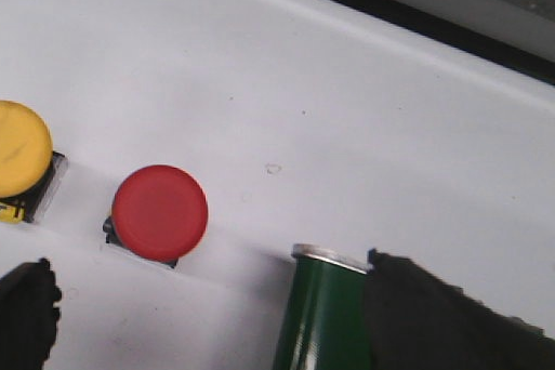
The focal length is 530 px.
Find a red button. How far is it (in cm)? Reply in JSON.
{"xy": [158, 212], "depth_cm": 21.1}
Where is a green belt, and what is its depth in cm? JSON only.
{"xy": [322, 358], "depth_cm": 21.7}
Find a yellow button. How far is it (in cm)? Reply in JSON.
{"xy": [1, 147], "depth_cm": 20.6}
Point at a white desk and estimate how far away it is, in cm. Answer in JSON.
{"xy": [316, 98], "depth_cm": 32.0}
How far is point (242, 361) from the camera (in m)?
0.276
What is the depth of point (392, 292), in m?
0.103
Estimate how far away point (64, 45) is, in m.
0.298
